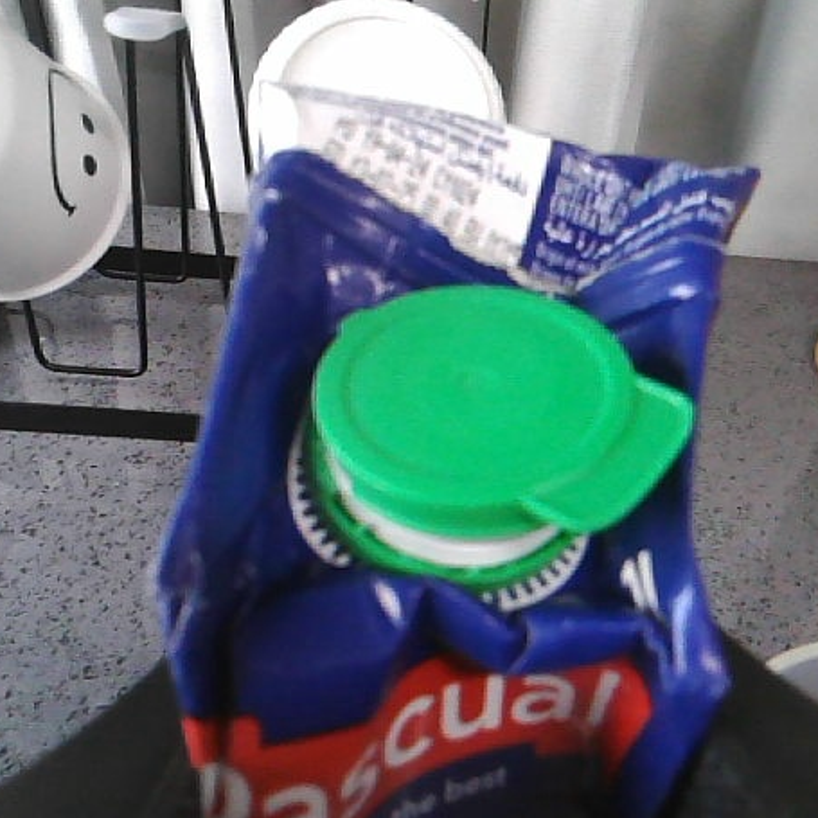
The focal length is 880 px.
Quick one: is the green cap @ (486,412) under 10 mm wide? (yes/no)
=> no
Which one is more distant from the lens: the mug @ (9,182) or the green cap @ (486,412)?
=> mug
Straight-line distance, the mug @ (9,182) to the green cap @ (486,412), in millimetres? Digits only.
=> 236
